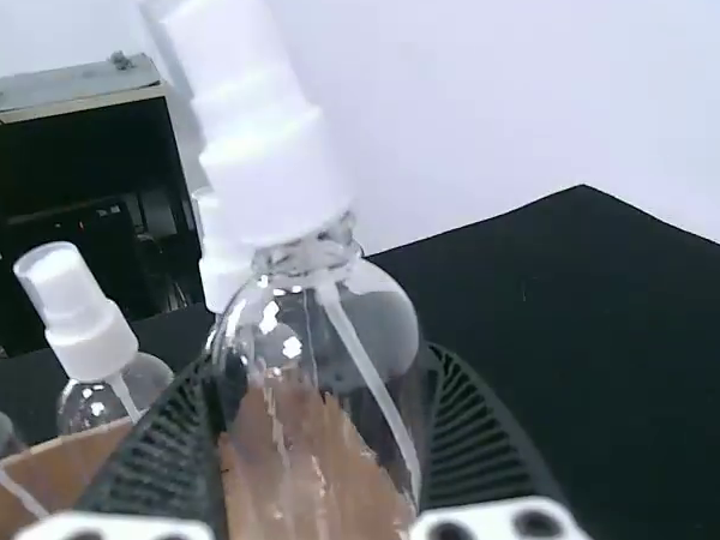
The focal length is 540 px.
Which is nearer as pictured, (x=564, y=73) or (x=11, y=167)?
(x=564, y=73)

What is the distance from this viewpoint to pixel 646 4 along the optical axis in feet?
1.21

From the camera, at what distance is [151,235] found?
1.65m

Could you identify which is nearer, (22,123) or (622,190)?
(622,190)

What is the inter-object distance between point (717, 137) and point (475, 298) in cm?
19.9

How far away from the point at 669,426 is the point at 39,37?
171.4 centimetres

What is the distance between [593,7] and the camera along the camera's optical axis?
0.40m

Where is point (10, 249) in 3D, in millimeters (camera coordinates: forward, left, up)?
(1470, 936, 56)

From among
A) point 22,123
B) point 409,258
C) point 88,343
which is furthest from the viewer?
point 22,123

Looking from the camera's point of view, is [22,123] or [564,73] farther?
[22,123]

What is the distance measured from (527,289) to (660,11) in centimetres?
20.9

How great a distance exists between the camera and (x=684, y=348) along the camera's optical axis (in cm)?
28.9

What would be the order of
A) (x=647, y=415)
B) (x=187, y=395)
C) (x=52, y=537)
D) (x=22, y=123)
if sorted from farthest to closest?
(x=22, y=123) > (x=647, y=415) > (x=187, y=395) > (x=52, y=537)

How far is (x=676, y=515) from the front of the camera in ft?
0.70

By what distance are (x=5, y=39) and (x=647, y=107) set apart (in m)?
1.61

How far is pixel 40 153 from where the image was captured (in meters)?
1.43

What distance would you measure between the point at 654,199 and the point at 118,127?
4.659 ft

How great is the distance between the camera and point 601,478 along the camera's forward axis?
231mm

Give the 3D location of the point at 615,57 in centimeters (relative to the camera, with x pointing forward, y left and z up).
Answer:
(40.4, -19.1, 15.9)

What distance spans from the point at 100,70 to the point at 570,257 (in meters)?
1.58

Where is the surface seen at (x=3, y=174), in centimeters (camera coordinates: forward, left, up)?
(140.3, 91.2, 24.4)

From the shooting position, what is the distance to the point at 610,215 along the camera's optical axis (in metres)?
0.42

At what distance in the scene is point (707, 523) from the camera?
0.21 meters
